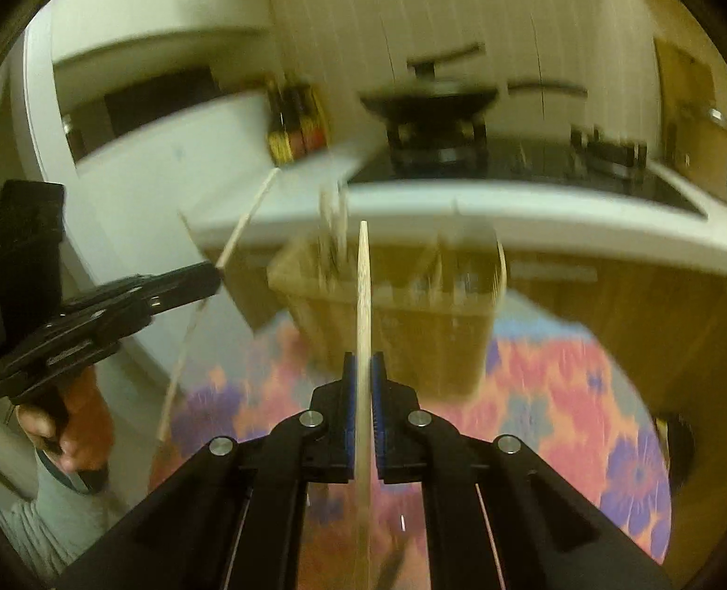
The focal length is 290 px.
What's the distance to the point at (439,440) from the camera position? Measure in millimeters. 71 millimeters.
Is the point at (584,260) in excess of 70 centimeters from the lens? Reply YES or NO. NO.
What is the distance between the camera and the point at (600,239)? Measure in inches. 11.0 inches.
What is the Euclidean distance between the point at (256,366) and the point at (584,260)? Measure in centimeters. 47.7 centimeters.
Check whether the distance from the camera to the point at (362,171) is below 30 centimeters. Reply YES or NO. NO.
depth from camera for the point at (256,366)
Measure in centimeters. 35.5 centimeters.
